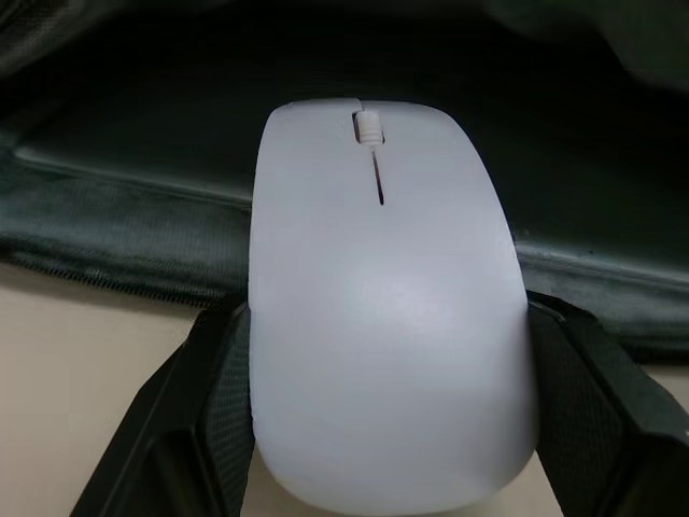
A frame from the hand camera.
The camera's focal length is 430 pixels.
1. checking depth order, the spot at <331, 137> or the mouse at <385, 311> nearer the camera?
the mouse at <385, 311>
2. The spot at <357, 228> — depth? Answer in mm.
88 mm
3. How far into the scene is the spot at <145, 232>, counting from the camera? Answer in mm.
130 mm
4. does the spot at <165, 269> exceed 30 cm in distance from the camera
no
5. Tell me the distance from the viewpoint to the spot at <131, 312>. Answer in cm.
13.2 cm
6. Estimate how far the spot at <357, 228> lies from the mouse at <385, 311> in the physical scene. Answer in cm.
1.9 cm
